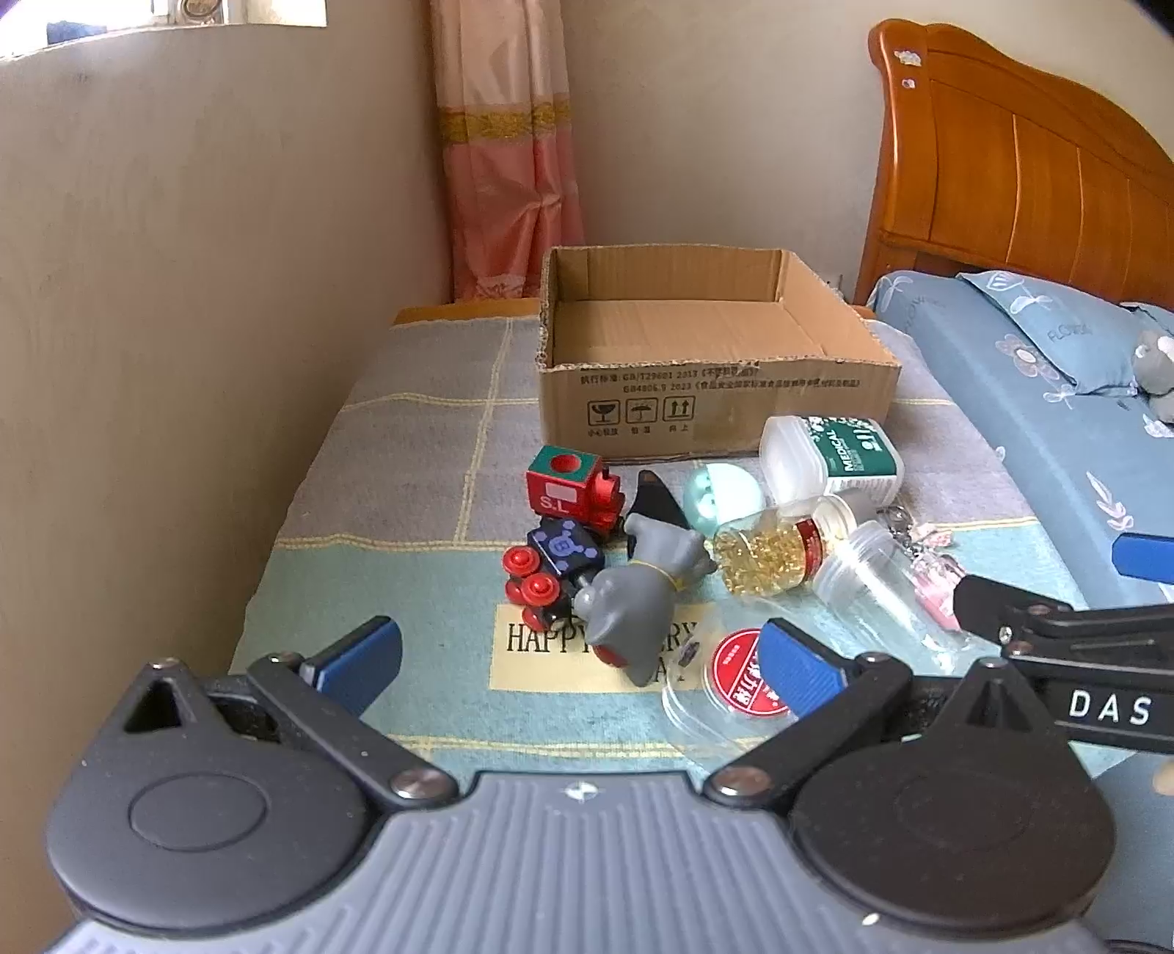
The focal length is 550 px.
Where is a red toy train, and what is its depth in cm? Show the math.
Location: (569, 489)
Edge pixels: (525, 471), (623, 504)
Size in the image = sqrt((623 - 525)**2 + (504 - 471)**2) = 103 px
Physical size ~ 5.7 cm
Distance from the camera = focal length * physical size / size in the image = 550 * 5.7 / 103 = 30.4 cm
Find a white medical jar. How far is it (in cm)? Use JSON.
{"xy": [833, 456], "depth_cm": 31.3}
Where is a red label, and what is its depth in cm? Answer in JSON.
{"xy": [738, 687], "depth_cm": 21.0}
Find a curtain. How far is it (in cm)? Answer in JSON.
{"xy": [507, 169], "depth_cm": 79.2}
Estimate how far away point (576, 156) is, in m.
1.054
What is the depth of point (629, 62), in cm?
89.9
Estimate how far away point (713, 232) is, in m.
1.168
